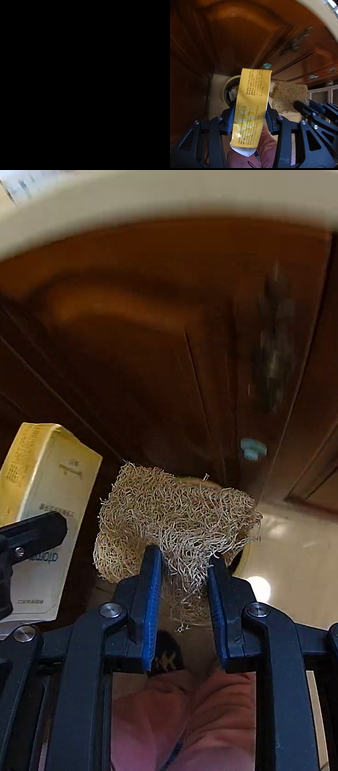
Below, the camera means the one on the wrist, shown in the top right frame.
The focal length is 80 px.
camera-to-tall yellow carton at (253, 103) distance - 10.0 cm
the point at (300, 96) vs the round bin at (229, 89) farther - the round bin at (229, 89)
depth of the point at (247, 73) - 10.7 cm
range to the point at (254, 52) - 26.7 cm
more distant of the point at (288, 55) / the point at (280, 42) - the point at (288, 55)
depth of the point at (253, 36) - 18.5 cm
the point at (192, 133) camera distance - 5.0 cm
